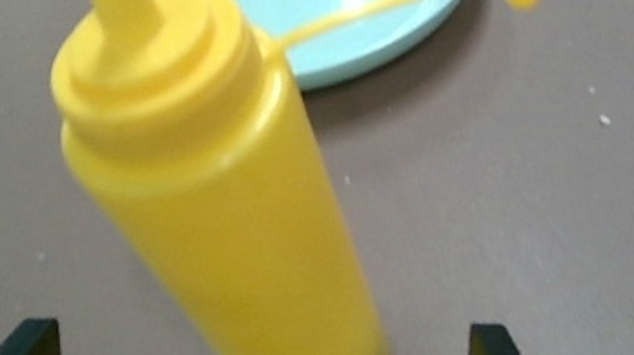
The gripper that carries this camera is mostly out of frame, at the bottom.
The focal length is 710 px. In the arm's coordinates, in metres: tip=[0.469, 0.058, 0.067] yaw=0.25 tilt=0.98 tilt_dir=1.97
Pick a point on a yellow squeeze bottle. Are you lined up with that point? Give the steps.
Yellow squeeze bottle: at (214, 190)
Where the gripper would land if lowered straight down: (271, 339)
Gap right in the image ~ 0.005 m, ignoring height (the point only appears left of the landing spot because of the viewpoint)
Gap up in the image ~ 0.000 m
Image right, in the arm's axes = (cos(yaw), sin(yaw)) = (cos(0.25), sin(0.25)) = (0.969, 0.247)
Image up, in the arm's axes = (-sin(yaw), cos(yaw)) = (-0.247, 0.969)
Move = gap right * image right + gap up * image up = 0.005 * (0.969, 0.247) + 0.000 * (-0.247, 0.969) = (0.005, 0.001) m
Goal = tip + move = (0.469, 0.058) + (0.005, 0.001) = (0.474, 0.059) m
Length of the move = sqrt(0.005**2 + 0.001**2) = 0.005 m
Lined up (within 0.02 m)? 0.005 < 0.02, so yes
